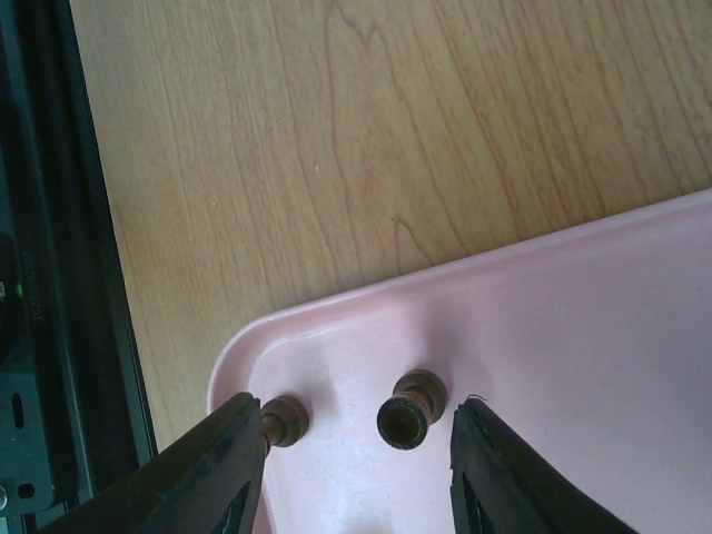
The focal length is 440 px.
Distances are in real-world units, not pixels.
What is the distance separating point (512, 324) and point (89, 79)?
20.6 centimetres

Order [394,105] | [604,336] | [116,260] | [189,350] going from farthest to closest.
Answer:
[116,260] → [189,350] → [394,105] → [604,336]

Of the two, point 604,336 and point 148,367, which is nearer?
point 604,336

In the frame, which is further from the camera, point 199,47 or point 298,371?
point 199,47

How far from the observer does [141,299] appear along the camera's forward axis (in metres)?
0.18

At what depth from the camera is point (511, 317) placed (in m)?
0.13

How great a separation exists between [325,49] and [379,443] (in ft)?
0.46

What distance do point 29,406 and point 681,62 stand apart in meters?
0.27

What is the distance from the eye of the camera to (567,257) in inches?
5.01

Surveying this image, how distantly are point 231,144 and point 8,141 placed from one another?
0.12m

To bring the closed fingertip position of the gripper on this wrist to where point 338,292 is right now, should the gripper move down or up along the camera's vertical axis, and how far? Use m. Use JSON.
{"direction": "up", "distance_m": 0.025}

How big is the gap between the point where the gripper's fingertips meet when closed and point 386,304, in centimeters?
5.4

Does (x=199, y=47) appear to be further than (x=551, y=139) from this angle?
Yes

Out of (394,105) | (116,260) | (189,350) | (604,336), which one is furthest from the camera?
(116,260)

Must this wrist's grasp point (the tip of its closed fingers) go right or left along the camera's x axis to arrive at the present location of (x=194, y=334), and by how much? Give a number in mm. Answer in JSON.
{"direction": "left", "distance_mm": 66}

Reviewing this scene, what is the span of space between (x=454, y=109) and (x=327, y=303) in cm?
7.6

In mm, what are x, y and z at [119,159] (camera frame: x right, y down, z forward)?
(-103, -46, 187)

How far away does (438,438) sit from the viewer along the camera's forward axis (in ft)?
0.46

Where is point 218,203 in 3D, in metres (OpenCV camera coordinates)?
(-0.054, -0.025, 0.171)

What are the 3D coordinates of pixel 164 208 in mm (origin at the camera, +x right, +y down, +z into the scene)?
(-79, -24, 179)

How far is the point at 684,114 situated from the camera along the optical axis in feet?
0.40

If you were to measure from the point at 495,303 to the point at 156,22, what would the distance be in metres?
0.18

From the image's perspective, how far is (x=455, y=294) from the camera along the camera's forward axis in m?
0.14

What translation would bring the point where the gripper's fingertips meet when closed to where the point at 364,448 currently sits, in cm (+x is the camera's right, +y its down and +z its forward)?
(0.2, 2.8, 5.1)

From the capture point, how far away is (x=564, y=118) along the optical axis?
132 millimetres

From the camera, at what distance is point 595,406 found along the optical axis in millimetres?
125

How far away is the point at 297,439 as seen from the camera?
14.9cm
